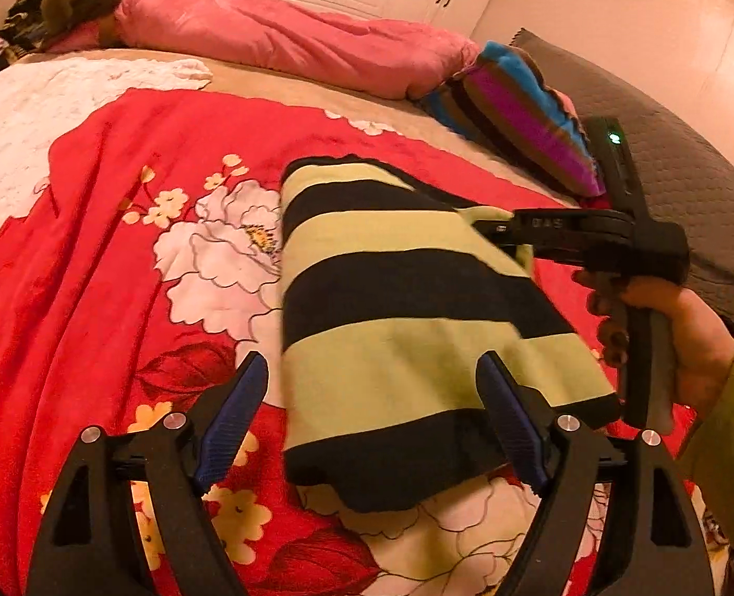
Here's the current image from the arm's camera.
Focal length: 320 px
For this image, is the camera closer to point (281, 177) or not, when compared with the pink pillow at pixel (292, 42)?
yes
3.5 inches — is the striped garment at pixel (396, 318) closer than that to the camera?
no
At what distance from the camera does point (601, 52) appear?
It's about 107.6 centimeters away.
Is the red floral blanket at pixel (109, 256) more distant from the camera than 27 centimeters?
no
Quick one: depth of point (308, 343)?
That's 13.5 centimeters.
